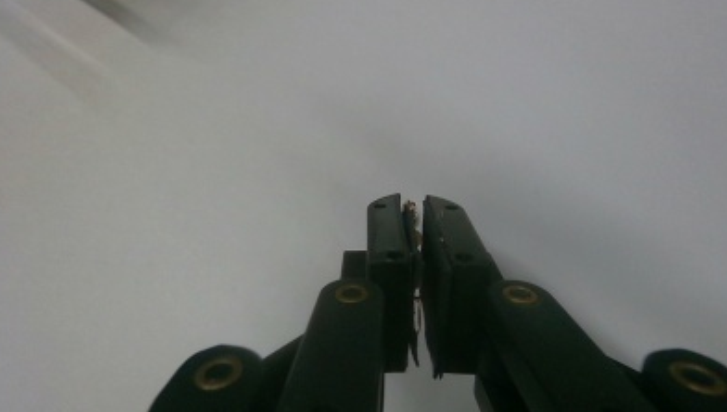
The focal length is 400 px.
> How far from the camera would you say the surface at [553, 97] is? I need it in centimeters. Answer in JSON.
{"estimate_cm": 17.3}
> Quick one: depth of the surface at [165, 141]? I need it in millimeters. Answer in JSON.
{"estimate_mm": 178}
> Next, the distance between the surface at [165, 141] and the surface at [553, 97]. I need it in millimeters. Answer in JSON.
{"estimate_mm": 170}
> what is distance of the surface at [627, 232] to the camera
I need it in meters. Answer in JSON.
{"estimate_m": 0.145}
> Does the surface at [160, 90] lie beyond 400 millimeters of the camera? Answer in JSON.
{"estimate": false}
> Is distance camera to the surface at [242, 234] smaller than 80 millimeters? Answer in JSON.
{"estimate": false}
